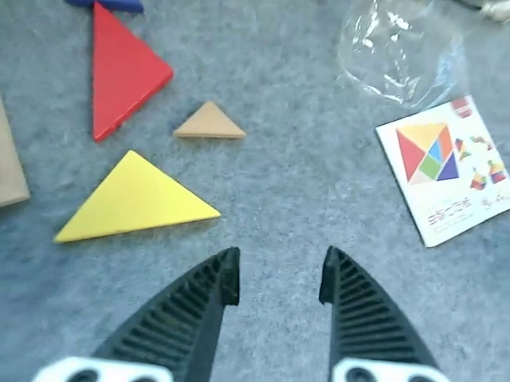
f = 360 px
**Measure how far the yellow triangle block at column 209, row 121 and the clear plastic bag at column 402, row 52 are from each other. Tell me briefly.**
Estimated: 181 millimeters.

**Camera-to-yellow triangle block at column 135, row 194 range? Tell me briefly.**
222 millimeters.

